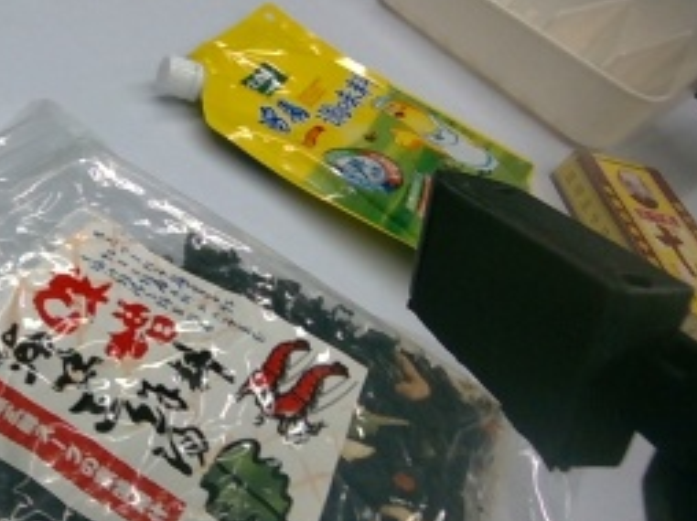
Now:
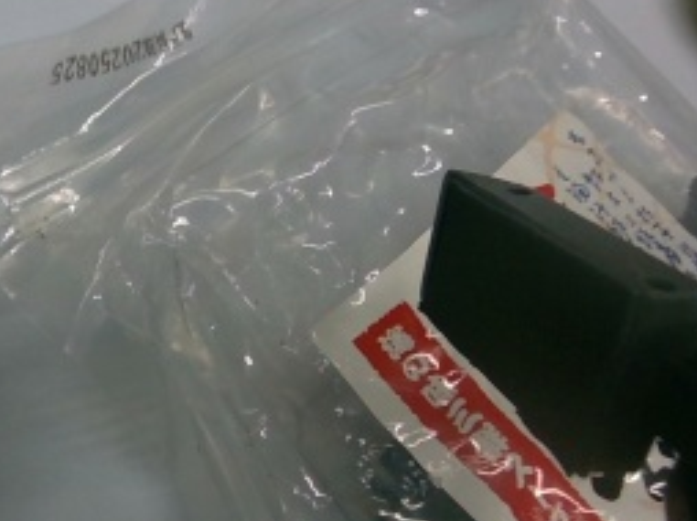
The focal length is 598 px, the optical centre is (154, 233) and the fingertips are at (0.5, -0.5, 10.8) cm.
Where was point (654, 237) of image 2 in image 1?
[153, 277]
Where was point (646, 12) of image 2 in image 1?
[175, 140]
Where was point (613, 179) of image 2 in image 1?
[124, 251]
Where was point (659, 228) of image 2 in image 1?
[158, 271]
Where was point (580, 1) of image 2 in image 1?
[106, 153]
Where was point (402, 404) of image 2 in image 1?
out of view
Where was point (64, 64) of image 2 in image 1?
out of view
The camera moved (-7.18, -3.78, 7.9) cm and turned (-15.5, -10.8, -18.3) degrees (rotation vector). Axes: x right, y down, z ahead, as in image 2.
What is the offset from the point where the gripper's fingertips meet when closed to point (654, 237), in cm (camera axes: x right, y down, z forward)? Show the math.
In image 1: (153, 277)
Lens distortion: small
With the camera's turn undone = (153, 277) rotated by (15.5, 10.8, 18.3) degrees = (279, 131)
Shift in x = 279 - 654 = -375 px
Pixels from centre = 279 - 154 = 125 px
Depth = (focal length × move right - pixels from centre × move ahead) / shift = (598 × (-7.18) - 125 × 7.9) / (-375) = (-4293.64 - 987.5) / (-375) = -5281.14 / (-375) = 14.1 cm
Right of the camera = (x - centre x) × depth / focal length = (654 - 154) × 14.1 / 598 = 11.8 cm
Down from the camera = (y - centre y) × depth / focal length = (237 - 233) × 14.1 / 598 = 0.1 cm
From the fingertips = (right, down, depth) - fingertips = (11.8, 0.1, 14.1) - (0.5, -0.5, 10.8) = (11.3, 0.6, 3.3) cm
Between the fingers? no
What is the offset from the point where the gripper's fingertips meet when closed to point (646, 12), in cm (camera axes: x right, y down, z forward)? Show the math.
In image 1: (175, 140)
Lens distortion: small
With the camera's turn undone = (175, 140) rotated by (15.5, 10.8, 18.3) degrees = (355, -8)
Shift in x = 355 - 646 = -291 px
Pixels from centre = 355 - 154 = 201 px
Depth = (focal length × move right - pixels from centre × move ahead) / shift = (598 × (-7.18) - 201 × 7.9) / (-291) = (-4293.64 - 1587.9) / (-291) = -5881.54 / (-291) = 20.2 cm
Right of the camera ≈ 16.8 cm
Down from the camera ≈ -7.6 cm
From the fingertips = (right, down, depth) - fingertips = (16.8, -7.6, 20.2) - (0.5, -0.5, 10.8) = (16.3, -7.1, 9.4) cm
Between the fingers? no
